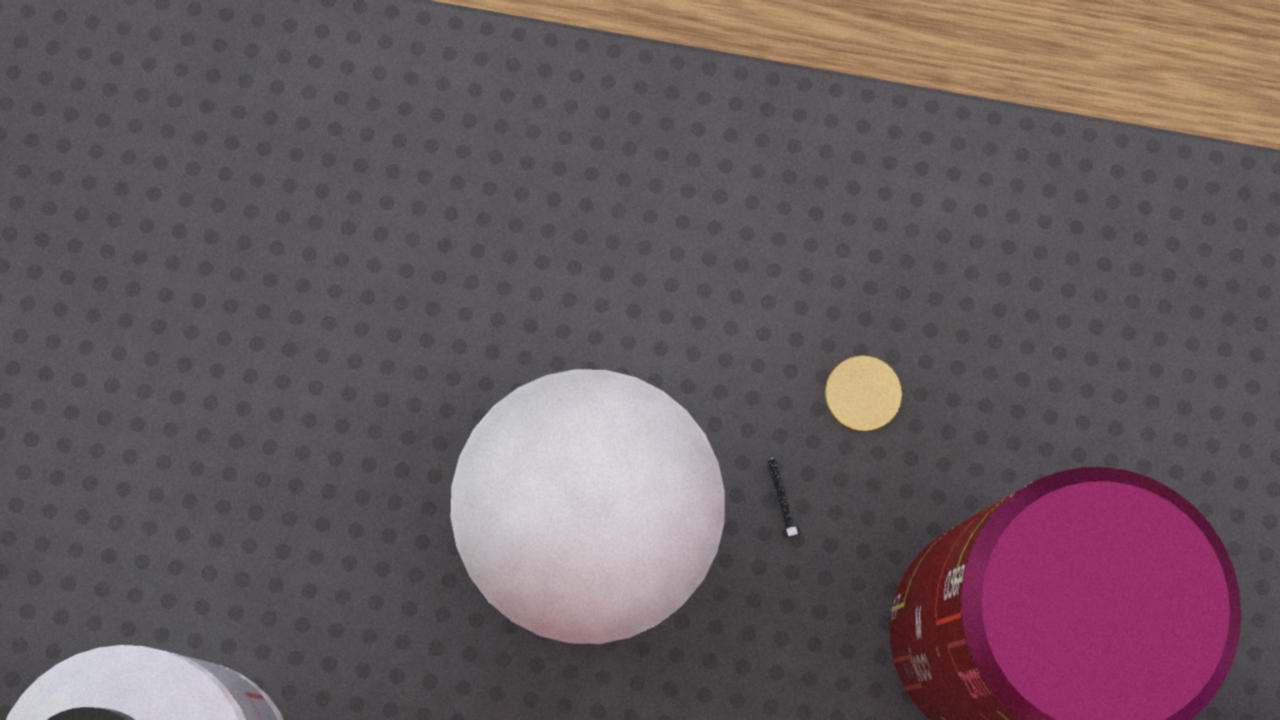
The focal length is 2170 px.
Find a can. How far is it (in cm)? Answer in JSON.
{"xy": [1070, 606], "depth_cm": 50.4}
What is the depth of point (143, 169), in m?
0.640
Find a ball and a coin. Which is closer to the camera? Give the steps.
Ball: pixel (587, 506), depth ~ 55.2 cm
Coin: pixel (863, 393), depth ~ 63.3 cm
Comparison: 55.2 < 63.3
Closer to the camera: ball
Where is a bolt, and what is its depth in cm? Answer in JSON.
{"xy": [782, 501], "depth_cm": 62.5}
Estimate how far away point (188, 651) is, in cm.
61.5
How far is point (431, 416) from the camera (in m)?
0.630
